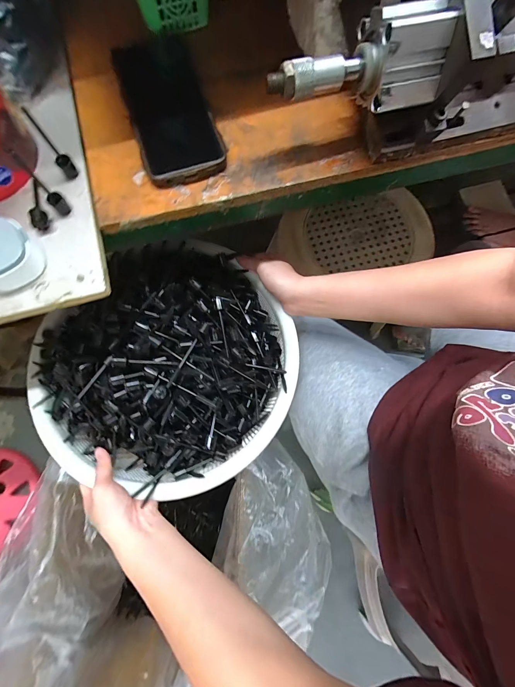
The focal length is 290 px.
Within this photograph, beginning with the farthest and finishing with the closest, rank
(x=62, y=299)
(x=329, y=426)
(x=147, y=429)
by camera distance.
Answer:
1. (x=329, y=426)
2. (x=147, y=429)
3. (x=62, y=299)

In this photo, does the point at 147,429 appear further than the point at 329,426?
No

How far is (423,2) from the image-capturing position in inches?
8.37

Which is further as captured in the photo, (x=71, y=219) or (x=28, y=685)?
(x=28, y=685)

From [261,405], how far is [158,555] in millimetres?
195

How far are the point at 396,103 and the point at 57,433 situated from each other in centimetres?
50.3

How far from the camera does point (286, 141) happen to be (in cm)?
29.9

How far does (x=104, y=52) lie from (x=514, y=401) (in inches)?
20.36

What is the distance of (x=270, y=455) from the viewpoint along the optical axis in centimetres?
46.4

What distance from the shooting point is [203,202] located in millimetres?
283

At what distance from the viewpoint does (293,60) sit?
0.736 feet

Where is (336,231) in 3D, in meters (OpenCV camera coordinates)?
(0.170, -0.241, 0.627)

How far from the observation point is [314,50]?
11.48 inches

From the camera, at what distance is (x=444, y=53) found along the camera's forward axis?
8.85 inches

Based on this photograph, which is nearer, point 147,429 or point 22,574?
point 147,429

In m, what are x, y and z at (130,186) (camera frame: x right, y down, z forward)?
(-0.124, -0.153, 0.285)

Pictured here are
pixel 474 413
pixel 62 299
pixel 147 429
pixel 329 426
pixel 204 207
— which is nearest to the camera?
pixel 474 413

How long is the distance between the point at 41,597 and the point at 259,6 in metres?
0.808

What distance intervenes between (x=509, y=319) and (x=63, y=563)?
63.0 centimetres

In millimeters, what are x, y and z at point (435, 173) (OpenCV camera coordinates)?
(210, -199, 343)

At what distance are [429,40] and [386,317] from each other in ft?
0.751

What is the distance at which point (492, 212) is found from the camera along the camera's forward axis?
0.888m

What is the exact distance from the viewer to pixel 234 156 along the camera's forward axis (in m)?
0.294
